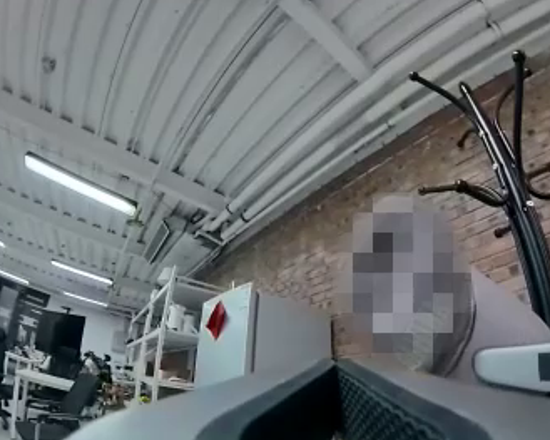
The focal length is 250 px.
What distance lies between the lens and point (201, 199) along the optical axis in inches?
109.90

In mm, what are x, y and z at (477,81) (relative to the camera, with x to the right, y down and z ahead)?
(1228, -942, 1180)

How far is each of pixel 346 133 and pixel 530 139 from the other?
1144mm

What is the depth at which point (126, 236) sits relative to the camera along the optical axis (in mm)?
3836

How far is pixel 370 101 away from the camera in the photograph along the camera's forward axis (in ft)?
4.84

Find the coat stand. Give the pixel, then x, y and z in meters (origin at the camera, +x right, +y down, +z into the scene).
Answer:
[517, 193], at (0.373, -0.052, 0.281)

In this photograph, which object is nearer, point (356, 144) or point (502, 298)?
point (502, 298)

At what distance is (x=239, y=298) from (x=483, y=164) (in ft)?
4.68

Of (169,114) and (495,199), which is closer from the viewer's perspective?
(495,199)

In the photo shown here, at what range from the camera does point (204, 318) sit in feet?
4.71

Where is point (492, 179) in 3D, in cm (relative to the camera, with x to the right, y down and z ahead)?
(104.4, -22.4, 94.0)

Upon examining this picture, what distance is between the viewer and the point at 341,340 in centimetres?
125.9

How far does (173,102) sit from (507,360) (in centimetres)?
240.2

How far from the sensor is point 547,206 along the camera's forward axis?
67.5cm

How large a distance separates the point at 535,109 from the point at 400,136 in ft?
2.97

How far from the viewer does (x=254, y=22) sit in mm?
1447

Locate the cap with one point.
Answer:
(457, 317)

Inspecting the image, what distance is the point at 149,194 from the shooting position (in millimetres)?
2826

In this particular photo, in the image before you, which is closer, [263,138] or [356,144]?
[356,144]
